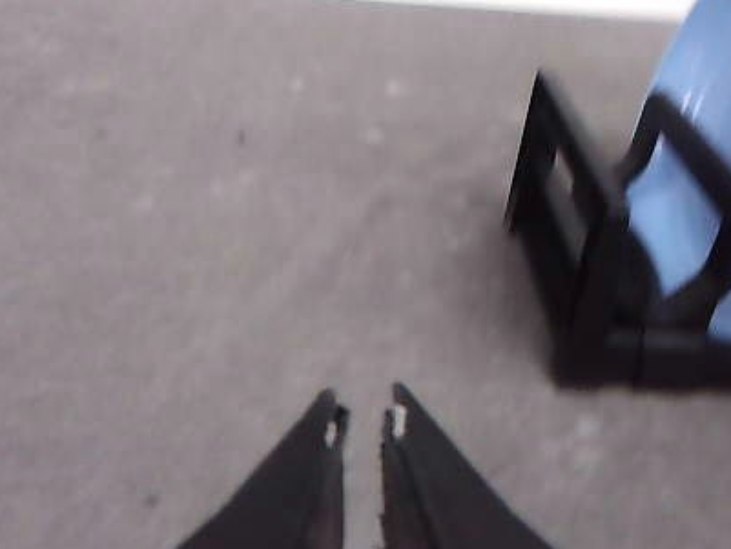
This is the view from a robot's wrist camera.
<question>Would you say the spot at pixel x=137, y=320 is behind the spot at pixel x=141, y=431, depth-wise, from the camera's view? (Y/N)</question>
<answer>Y</answer>
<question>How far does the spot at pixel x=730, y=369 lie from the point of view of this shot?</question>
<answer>31.7 cm</answer>
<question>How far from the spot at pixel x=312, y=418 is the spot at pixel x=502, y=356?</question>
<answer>22.3 cm</answer>
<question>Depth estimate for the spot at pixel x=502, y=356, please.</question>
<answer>33.0 cm</answer>
